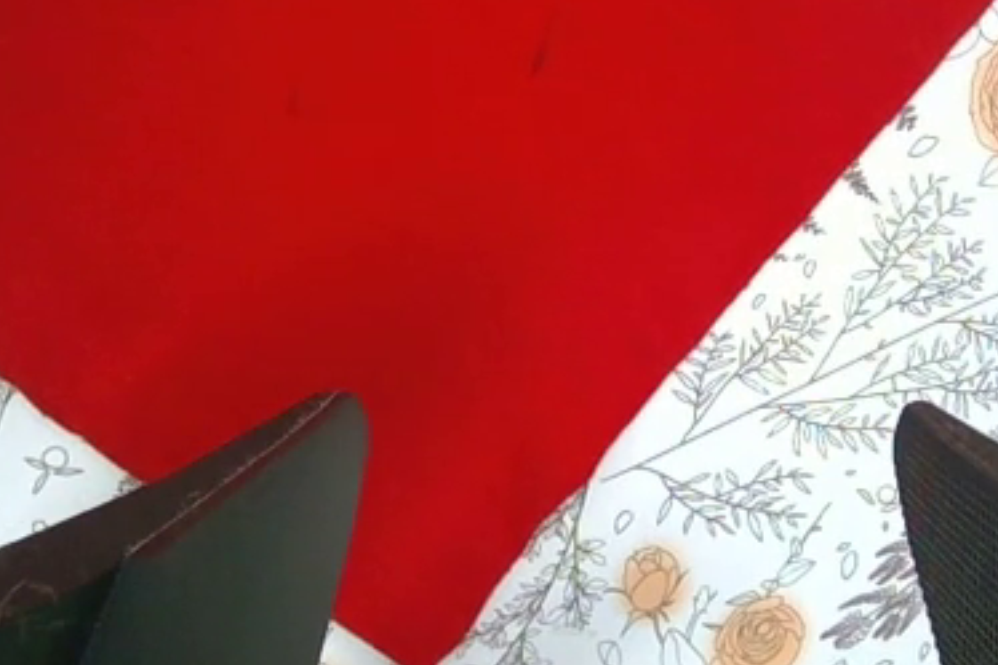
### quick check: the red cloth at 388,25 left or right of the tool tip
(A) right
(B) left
B

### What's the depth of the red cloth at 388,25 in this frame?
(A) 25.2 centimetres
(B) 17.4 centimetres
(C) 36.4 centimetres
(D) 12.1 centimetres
A

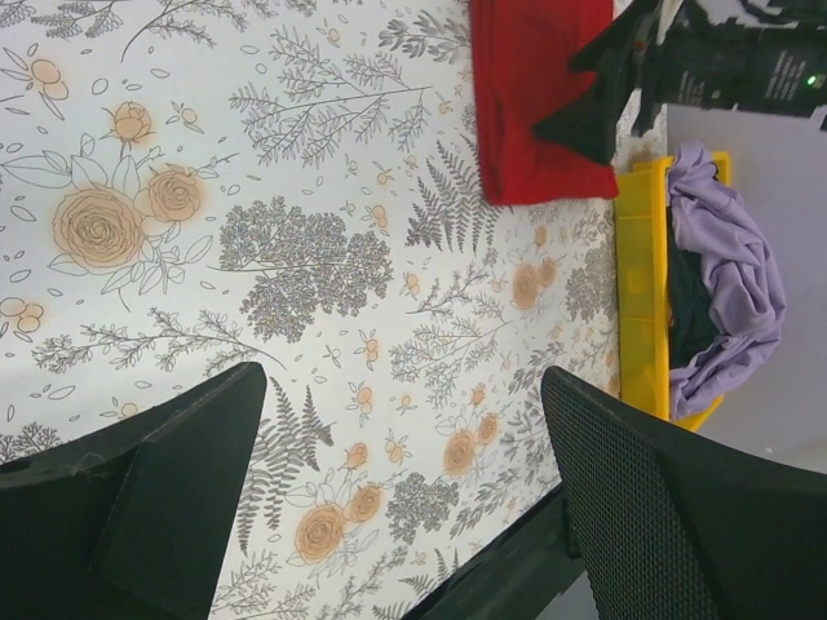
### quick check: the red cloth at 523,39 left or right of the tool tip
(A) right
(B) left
A

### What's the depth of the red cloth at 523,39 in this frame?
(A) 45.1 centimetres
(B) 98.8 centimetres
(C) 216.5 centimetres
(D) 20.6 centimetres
A

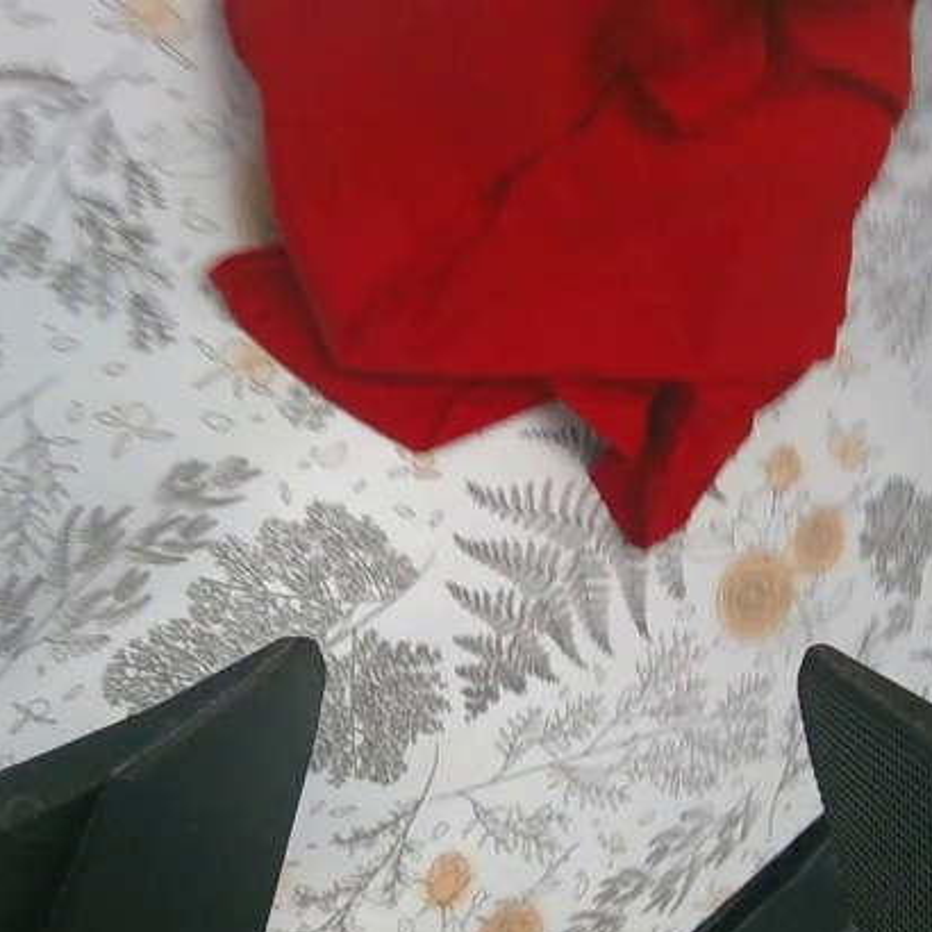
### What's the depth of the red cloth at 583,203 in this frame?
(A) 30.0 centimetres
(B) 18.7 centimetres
A

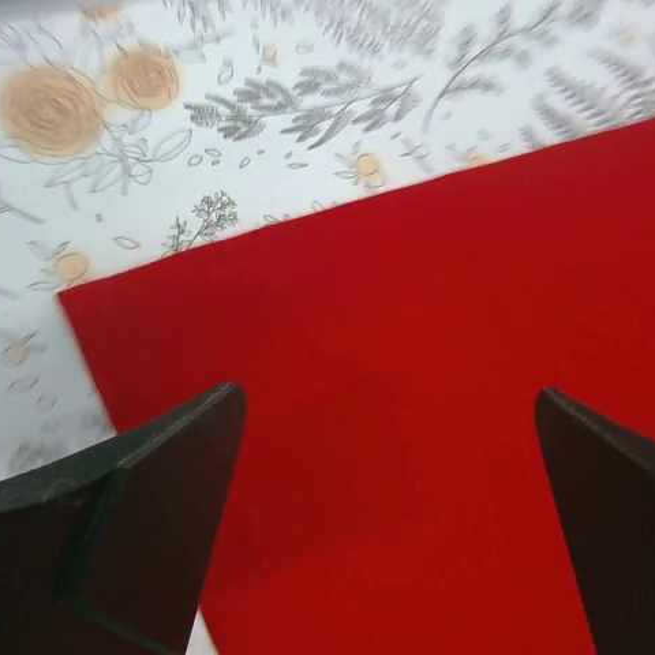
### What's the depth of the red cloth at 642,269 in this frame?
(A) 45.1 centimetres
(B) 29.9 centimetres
B

